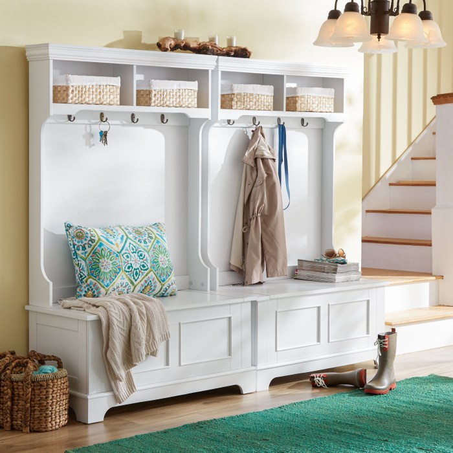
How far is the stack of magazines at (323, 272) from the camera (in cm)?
487.5
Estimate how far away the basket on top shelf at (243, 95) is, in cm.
459.0
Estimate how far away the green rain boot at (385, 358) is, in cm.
424.2
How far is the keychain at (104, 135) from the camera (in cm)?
414.5
